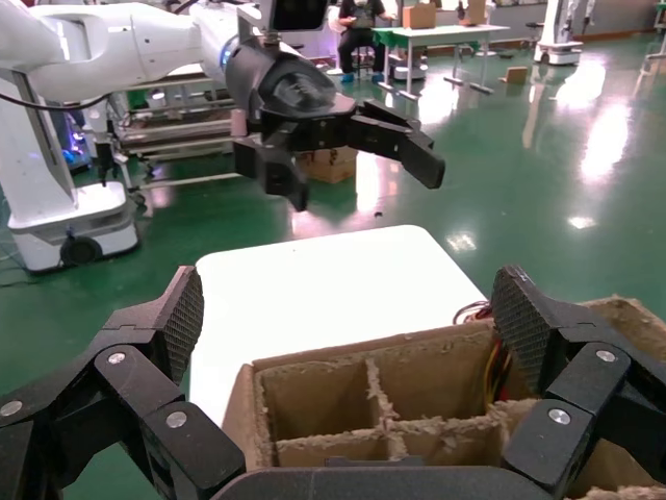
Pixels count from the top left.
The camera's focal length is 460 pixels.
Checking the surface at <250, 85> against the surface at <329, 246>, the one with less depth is the surface at <250, 85>.
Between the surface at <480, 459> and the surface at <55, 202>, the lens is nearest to the surface at <480, 459>.
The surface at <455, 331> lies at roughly 45.0 cm from the camera.
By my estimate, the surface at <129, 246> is 252.2 cm from the camera.
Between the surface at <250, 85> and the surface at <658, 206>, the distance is 298.2 cm.
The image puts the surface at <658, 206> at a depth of 265.4 cm.
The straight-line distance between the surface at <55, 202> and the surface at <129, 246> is 43.9 cm.
